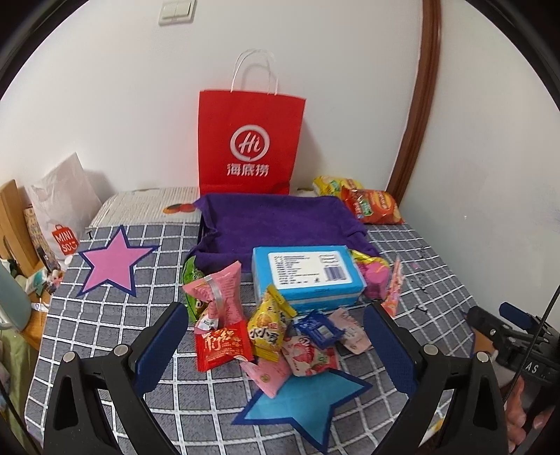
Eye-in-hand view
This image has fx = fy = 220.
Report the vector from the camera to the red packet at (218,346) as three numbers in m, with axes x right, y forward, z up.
(-0.067, 0.226, -0.122)
